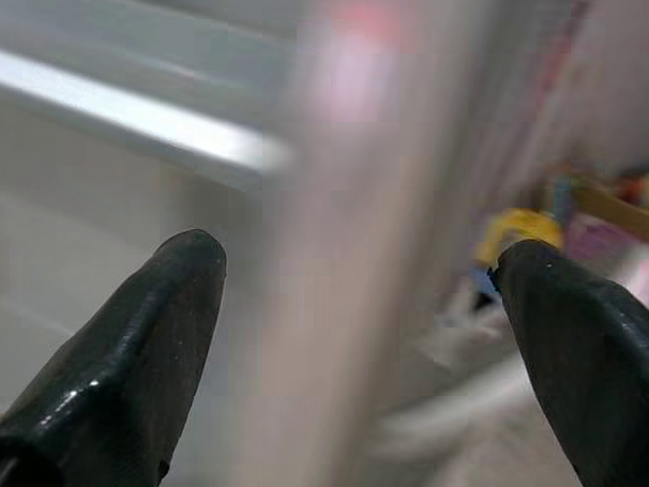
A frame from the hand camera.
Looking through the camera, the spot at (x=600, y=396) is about sixty-five millimetres away.
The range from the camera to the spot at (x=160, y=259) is seventy-six millimetres.
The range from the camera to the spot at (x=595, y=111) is eight hundred thirty-nine millimetres.
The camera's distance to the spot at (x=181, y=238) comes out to eighty-five millimetres.
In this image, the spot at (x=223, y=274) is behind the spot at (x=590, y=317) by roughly twenty-seven millimetres.
